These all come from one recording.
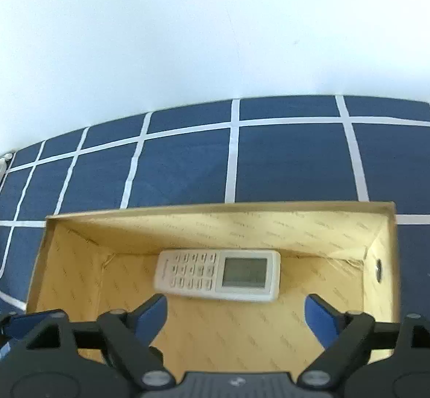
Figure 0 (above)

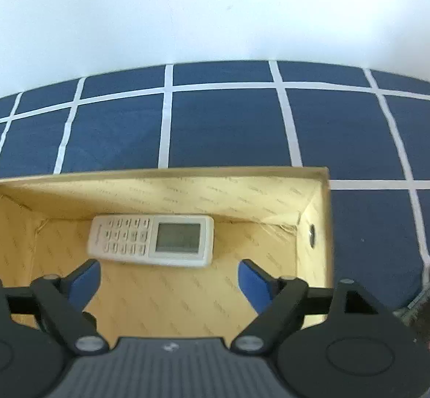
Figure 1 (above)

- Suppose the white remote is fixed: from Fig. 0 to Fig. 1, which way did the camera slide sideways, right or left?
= right
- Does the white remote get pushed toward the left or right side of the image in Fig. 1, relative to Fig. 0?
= left
